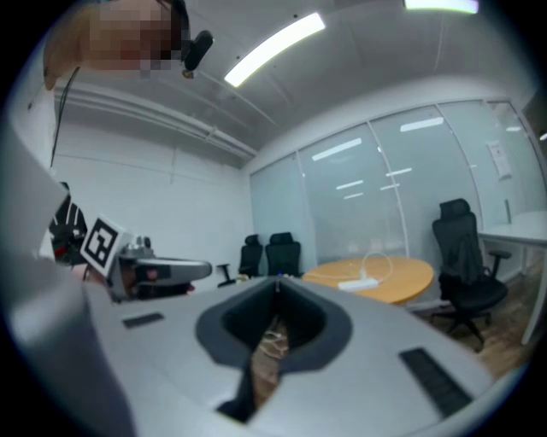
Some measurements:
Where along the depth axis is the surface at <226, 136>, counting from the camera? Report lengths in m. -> Roughly 1.8 metres.
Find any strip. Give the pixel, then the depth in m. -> <358, 284>, 0.6 metres
